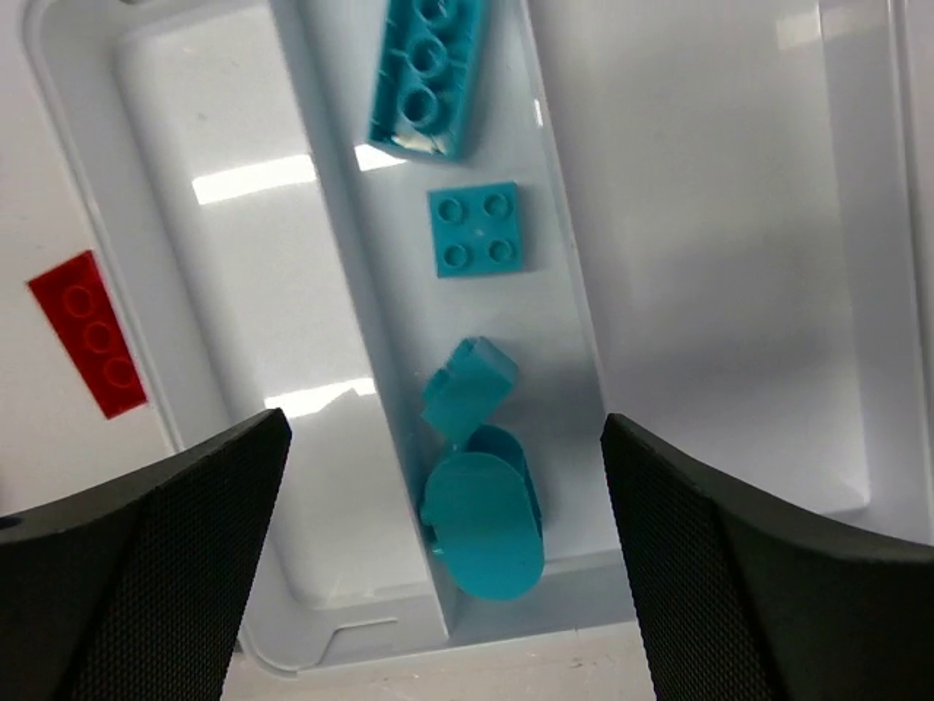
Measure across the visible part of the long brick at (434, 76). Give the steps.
Physical size ≈ 3.3 cm
Opposite edges: (379, 68), (474, 82)
Size in pixels = √((474 − 379)² + (82 − 68)²) = 96 px
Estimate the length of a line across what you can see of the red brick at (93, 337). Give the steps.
Physical size ≈ 6.4 cm
Opposite edges: (58, 266), (130, 410)
Size in pixels = √((130 − 58)² + (410 − 266)²) = 161 px
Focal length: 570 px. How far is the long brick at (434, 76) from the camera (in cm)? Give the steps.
Distance = focal length × physical size ÷ size in pixels = 570 × 3.3 ÷ 96 = 19.6 cm
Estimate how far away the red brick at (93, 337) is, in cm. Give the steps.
Distance = focal length × physical size ÷ size in pixels = 570 × 6.4 ÷ 161 = 22.7 cm
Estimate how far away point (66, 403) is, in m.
0.264
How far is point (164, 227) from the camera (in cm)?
23.5
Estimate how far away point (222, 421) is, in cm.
24.7
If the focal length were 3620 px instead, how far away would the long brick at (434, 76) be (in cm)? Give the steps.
Distance = focal length × physical size ÷ size in pixels = 3620 × 3.3 ÷ 96 = 124.4 cm
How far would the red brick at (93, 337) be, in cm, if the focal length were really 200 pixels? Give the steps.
Distance = focal length × physical size ÷ size in pixels = 200 × 6.4 ÷ 161 = 8.0 cm
